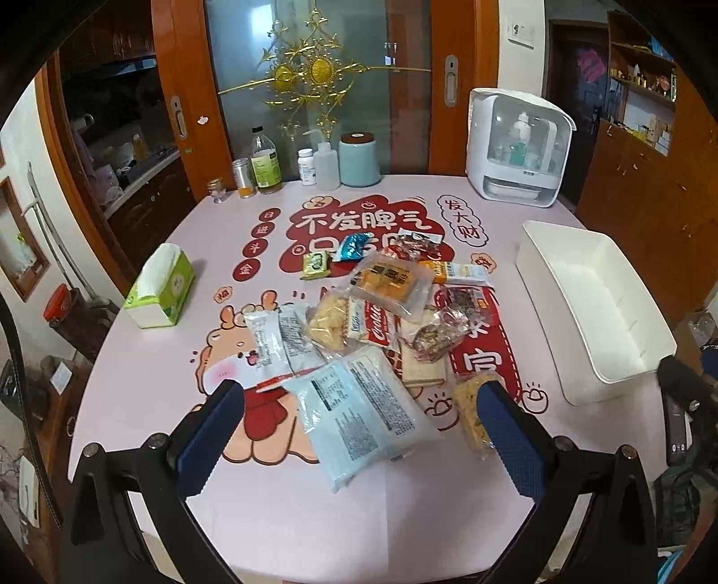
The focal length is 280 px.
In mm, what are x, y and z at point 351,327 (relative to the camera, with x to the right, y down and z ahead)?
(-7, 27, 324)

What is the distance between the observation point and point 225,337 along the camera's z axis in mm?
386

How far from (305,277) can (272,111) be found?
560 mm

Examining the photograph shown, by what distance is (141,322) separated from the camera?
388 millimetres

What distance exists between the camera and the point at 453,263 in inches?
18.53

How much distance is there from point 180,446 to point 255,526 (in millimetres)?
254

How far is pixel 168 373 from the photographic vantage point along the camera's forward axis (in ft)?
1.124

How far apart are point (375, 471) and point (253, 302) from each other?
0.314 meters

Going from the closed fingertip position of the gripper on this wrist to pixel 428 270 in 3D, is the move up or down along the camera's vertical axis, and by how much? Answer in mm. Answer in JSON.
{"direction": "up", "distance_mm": 87}

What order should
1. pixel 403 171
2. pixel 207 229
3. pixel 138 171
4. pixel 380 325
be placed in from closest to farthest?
1. pixel 380 325
2. pixel 207 229
3. pixel 403 171
4. pixel 138 171

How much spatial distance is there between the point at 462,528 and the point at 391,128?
893 millimetres

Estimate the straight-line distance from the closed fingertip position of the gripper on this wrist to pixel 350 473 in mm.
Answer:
161

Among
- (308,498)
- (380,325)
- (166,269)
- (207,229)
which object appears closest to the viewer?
(308,498)

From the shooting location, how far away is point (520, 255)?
0.431 meters

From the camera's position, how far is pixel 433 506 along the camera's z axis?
224 mm

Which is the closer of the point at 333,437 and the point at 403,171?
the point at 333,437

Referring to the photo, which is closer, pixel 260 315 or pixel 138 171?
pixel 260 315

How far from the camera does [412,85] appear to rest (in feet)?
1.886

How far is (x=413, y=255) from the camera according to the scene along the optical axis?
462 millimetres

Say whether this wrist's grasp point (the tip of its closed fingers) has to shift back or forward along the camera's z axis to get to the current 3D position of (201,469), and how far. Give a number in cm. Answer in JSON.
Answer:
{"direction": "back", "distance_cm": 6.3}

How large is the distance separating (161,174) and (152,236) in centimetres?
43.1

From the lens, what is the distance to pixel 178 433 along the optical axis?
0.068 m

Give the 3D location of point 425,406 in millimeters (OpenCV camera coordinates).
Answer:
(81, 120, 304)

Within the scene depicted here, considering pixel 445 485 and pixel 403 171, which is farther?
pixel 403 171

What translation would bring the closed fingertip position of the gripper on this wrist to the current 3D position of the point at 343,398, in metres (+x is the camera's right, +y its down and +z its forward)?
(-0.014, 0.067, 0.157)

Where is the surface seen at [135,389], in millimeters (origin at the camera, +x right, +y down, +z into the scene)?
(-354, 136, 321)

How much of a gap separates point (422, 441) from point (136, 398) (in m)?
0.419
